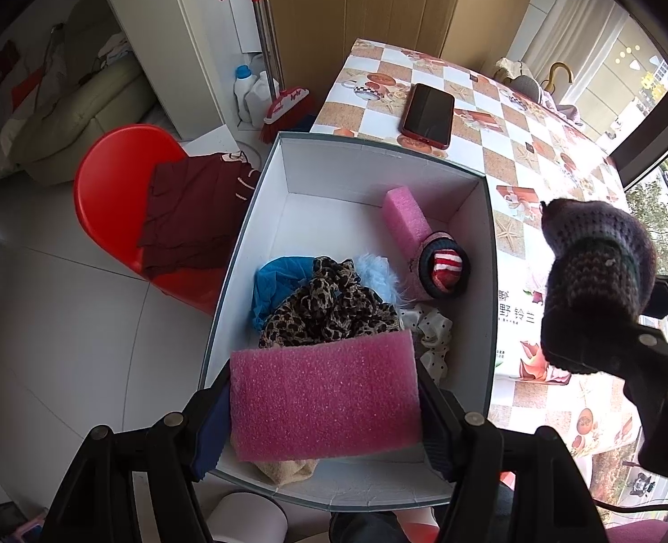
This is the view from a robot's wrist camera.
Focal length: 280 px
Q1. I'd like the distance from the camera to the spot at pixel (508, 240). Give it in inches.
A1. 12.4 inches.

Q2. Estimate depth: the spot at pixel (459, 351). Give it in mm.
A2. 226 millimetres.

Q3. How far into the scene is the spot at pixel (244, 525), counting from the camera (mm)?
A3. 463 millimetres.

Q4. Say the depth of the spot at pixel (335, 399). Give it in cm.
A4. 8.5 centimetres.

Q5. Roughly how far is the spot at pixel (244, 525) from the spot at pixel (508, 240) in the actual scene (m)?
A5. 0.858 metres.

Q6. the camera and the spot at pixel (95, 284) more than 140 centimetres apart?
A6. No.

